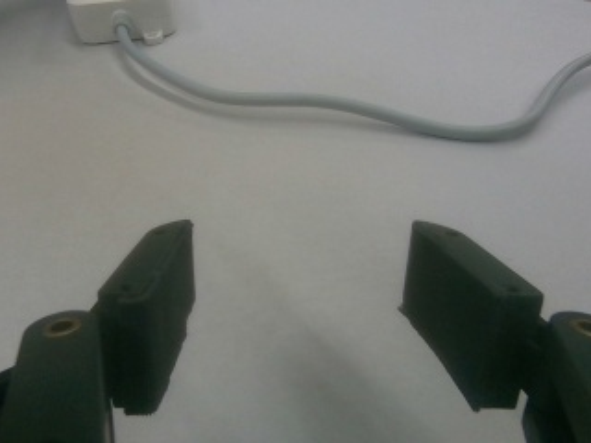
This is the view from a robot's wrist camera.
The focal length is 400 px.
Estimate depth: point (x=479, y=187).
About 20.1 cm.
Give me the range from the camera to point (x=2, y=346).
About 13.8 cm.
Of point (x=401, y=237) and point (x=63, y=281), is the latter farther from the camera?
No.
